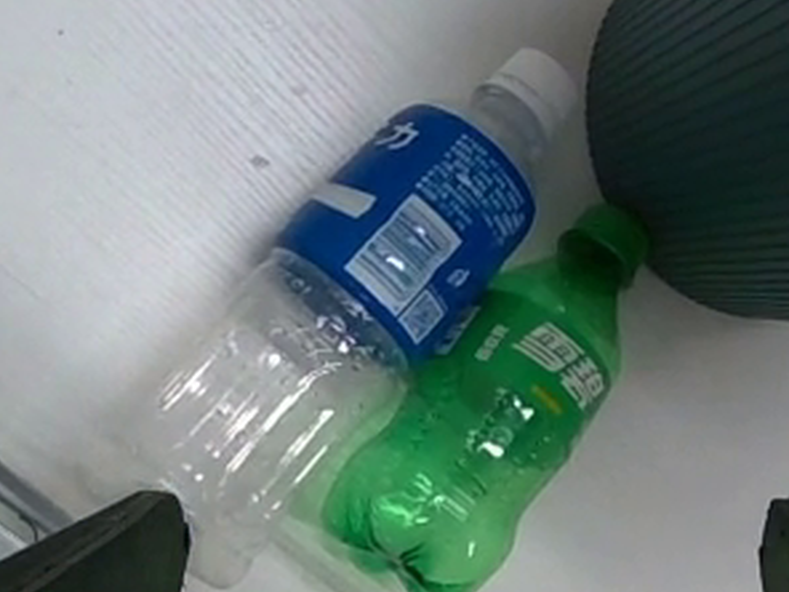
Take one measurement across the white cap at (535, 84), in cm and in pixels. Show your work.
Actual span ≈ 2.8 cm
Endpoints: (506, 59), (568, 113)
Span in the image = √((568 − 506)² + (113 − 59)²) = 82 px
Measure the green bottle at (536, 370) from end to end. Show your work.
Actual span ≈ 15.8 cm
Endpoints: (380, 569), (644, 234)
Span in the image = √((644 − 380)² + (569 − 234)²) = 427 px
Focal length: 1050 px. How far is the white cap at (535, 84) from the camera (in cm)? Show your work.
Depth = focal length × actual span ÷ span in the image = 1050 × 2.8 ÷ 82 = 35.9 cm
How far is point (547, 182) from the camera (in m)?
0.407
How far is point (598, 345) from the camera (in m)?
0.360
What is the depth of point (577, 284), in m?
0.371
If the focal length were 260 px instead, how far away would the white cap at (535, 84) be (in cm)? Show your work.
Depth = focal length × actual span ÷ span in the image = 260 × 2.8 ÷ 82 = 8.9 cm
